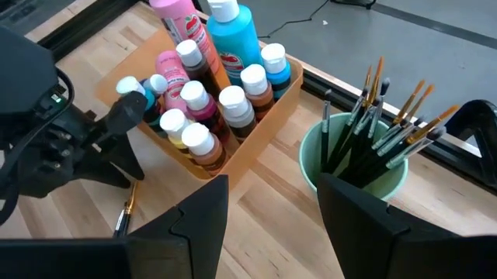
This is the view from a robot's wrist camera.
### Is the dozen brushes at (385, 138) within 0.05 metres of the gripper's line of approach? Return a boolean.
False

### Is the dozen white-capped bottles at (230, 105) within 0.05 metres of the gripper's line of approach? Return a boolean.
True

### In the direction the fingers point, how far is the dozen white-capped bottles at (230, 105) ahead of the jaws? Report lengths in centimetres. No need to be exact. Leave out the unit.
16

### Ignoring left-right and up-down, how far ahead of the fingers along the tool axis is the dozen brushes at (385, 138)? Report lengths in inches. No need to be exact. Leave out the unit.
4

